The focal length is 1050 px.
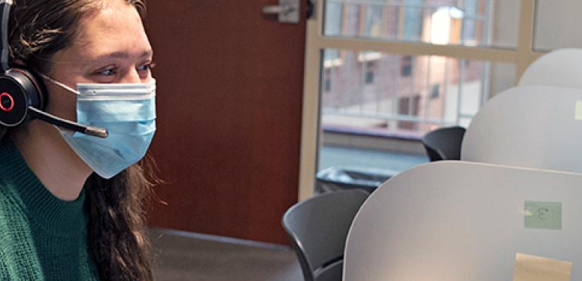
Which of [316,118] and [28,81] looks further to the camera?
[316,118]

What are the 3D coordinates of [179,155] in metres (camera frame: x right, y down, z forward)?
(-0.49, 0.06, 4.63)

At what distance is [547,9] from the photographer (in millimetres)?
4049

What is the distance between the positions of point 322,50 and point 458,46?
56 centimetres

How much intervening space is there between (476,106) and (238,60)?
3.32 ft

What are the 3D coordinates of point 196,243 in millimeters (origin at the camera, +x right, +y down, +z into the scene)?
(-414, 454, 4578)

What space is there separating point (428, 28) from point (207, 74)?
0.97 m

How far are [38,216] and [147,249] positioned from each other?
30cm

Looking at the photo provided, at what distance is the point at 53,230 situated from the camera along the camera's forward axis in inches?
55.2

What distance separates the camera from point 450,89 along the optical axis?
169 inches

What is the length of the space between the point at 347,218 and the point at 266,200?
7.16ft

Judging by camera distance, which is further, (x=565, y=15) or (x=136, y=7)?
(x=565, y=15)

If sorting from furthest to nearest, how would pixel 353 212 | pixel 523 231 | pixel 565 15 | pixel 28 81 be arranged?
pixel 565 15, pixel 353 212, pixel 523 231, pixel 28 81

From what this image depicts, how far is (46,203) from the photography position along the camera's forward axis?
4.55 ft

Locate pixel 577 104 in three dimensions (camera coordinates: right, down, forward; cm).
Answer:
(75, -9, 277)

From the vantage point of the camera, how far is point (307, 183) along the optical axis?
442cm

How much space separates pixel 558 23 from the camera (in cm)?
403

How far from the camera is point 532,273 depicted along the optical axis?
65.1 inches

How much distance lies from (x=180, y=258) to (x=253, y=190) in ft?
1.48

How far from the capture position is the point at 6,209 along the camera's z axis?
1324mm

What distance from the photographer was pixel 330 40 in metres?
4.31

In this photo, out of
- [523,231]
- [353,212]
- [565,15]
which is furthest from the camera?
[565,15]

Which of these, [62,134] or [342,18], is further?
[342,18]
